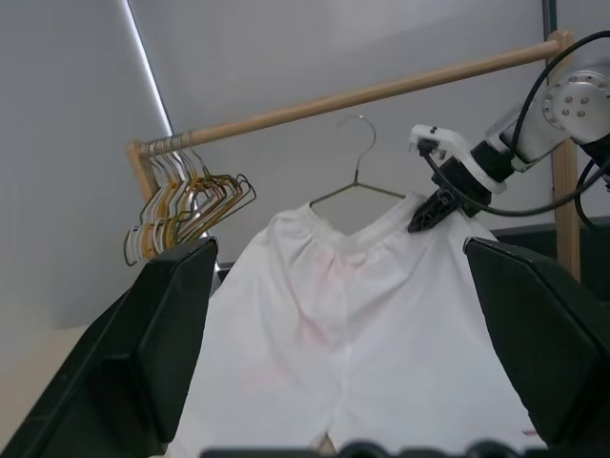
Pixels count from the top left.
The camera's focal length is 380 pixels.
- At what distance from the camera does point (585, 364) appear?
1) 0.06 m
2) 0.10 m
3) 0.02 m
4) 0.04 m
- 1) 0.06 m
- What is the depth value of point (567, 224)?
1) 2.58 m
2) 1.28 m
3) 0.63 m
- 3) 0.63 m
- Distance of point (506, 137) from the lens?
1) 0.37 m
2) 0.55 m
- 1) 0.37 m
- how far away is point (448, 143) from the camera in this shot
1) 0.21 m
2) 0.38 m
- 2) 0.38 m
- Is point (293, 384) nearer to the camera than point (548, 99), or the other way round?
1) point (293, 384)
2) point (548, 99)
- 2) point (548, 99)
